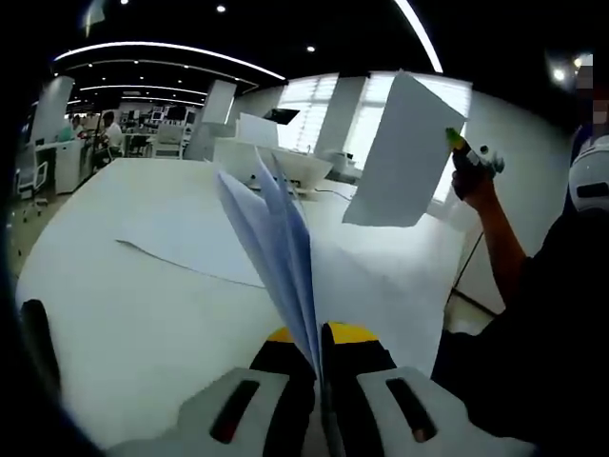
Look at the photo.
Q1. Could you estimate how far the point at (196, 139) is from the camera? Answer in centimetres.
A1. The depth is 113.1 cm.

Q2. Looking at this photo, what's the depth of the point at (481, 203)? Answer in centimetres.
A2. 34.5 cm or so.

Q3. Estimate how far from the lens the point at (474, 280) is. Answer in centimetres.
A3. About 176.1 cm.

